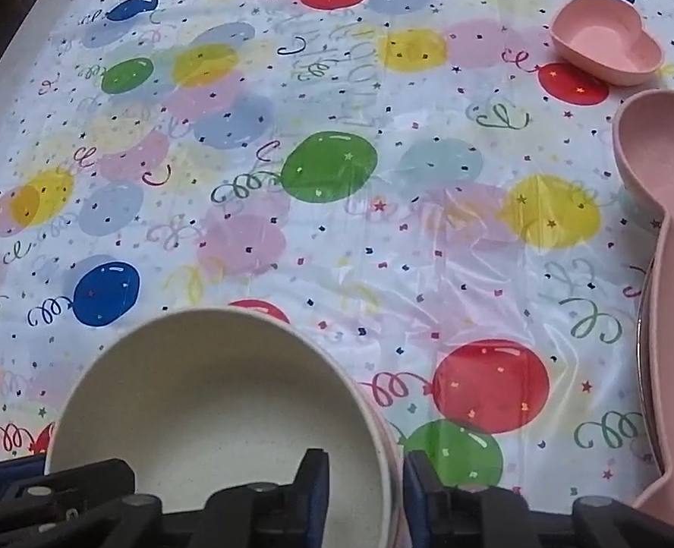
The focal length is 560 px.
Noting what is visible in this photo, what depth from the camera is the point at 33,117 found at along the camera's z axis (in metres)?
0.38

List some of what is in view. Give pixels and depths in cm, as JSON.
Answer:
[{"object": "small pink heart-shaped bowl", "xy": [607, 42], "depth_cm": 30.5}]

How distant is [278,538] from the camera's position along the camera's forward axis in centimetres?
8.5

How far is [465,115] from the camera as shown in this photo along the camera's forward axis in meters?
0.30

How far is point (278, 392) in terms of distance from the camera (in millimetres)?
169

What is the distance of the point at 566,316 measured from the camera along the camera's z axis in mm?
237

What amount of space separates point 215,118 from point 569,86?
211 millimetres

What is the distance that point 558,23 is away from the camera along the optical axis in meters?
0.30

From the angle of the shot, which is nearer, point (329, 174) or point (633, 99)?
point (633, 99)

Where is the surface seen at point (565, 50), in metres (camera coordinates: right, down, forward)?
(0.129, -0.132, 0.290)

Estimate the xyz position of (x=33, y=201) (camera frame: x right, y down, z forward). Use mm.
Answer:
(-205, -53, 342)

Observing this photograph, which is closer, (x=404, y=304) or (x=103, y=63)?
(x=404, y=304)

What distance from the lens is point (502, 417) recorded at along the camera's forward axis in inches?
8.81

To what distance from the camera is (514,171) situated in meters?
0.28

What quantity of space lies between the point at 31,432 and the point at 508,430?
0.24m

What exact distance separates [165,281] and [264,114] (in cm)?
11.6

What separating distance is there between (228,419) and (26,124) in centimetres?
33.7

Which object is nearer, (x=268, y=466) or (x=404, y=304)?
(x=268, y=466)
